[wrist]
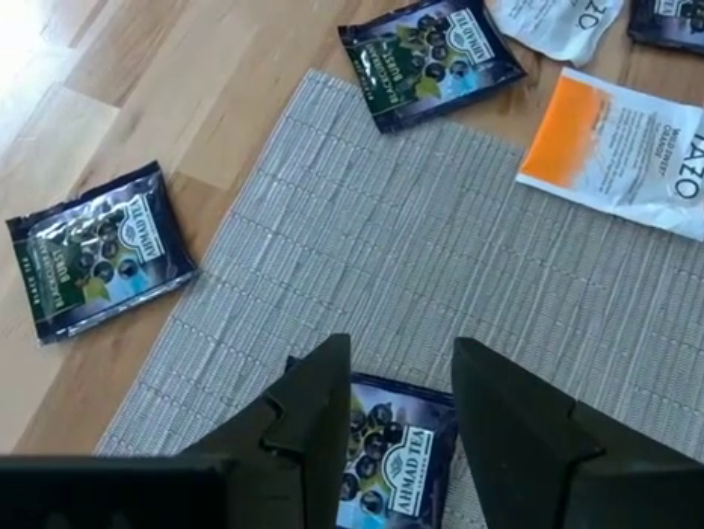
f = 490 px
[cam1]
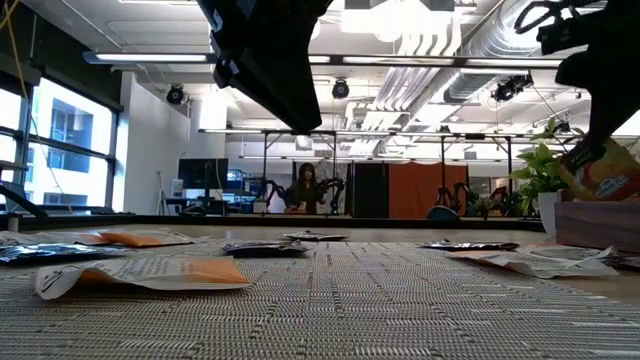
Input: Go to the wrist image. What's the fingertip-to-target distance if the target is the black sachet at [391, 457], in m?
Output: 0.099
